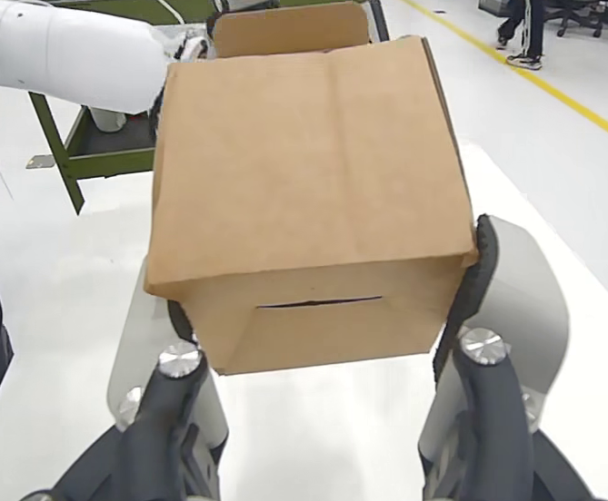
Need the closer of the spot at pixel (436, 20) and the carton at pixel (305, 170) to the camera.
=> The carton at pixel (305, 170) is closest.
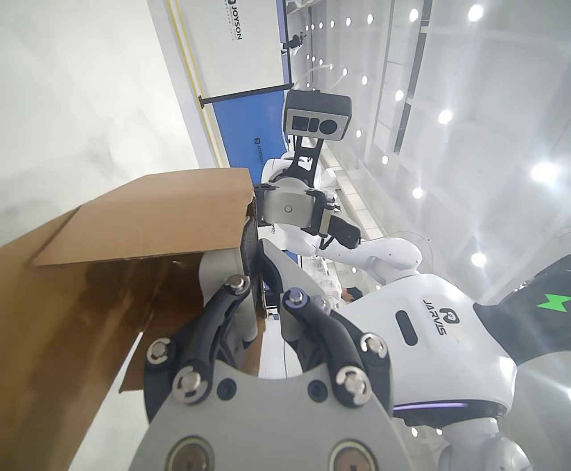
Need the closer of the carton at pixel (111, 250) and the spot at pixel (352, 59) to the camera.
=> The carton at pixel (111, 250) is closest.
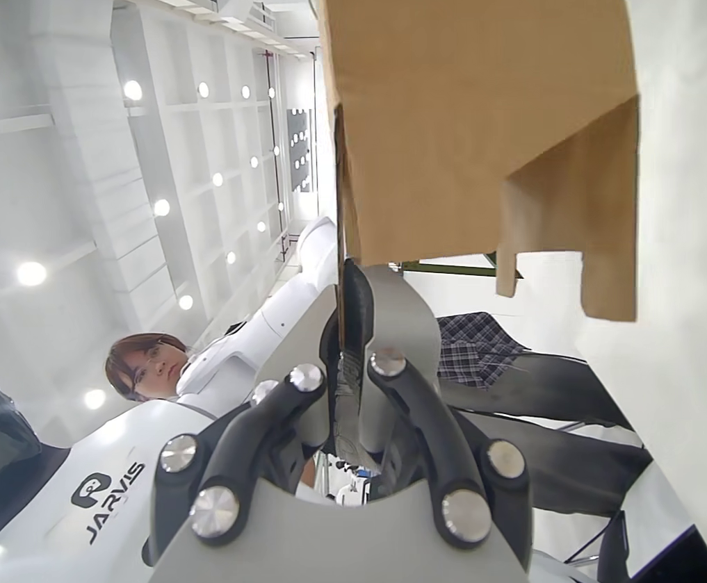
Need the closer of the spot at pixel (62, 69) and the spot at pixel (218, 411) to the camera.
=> The spot at pixel (218, 411) is closest.
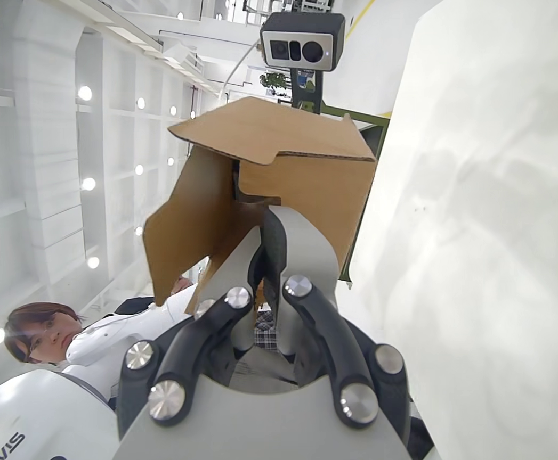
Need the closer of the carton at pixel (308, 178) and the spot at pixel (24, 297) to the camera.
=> The carton at pixel (308, 178) is closest.
